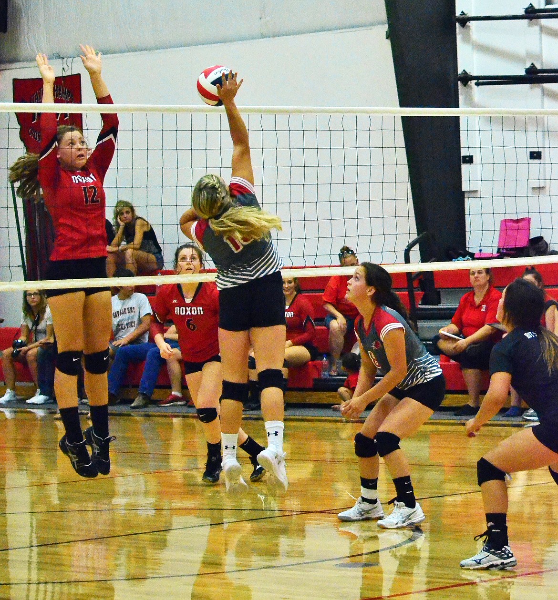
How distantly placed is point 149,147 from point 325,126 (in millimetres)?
3525

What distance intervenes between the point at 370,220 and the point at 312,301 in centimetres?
242

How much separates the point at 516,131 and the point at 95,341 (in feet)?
34.7

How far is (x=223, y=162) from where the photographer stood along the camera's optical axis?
22.1m

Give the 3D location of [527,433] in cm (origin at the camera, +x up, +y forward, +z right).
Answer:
(-51, 661, 96)

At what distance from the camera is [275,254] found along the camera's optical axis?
8.45 meters

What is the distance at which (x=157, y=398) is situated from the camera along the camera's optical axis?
60.7 ft

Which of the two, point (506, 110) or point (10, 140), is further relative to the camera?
point (10, 140)

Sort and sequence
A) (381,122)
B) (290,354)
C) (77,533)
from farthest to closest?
(381,122) → (290,354) → (77,533)

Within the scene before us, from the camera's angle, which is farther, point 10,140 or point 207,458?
point 10,140

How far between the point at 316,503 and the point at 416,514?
1219mm

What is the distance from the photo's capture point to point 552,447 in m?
6.47

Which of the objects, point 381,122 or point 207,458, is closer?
point 207,458

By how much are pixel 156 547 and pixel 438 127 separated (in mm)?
11499

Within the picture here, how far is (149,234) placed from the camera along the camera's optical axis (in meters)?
20.3

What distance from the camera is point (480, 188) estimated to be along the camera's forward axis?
1920 centimetres

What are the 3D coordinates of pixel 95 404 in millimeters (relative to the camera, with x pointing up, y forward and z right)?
(-575, 9477, -1012)

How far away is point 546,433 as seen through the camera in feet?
21.2

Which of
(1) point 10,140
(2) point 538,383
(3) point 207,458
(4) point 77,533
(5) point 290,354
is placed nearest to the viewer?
(2) point 538,383

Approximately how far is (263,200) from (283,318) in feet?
42.5

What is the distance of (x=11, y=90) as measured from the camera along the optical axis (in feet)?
81.0

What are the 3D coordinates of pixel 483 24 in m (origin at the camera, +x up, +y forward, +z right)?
(3.02, 18.84, 2.24)

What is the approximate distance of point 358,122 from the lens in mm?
19969
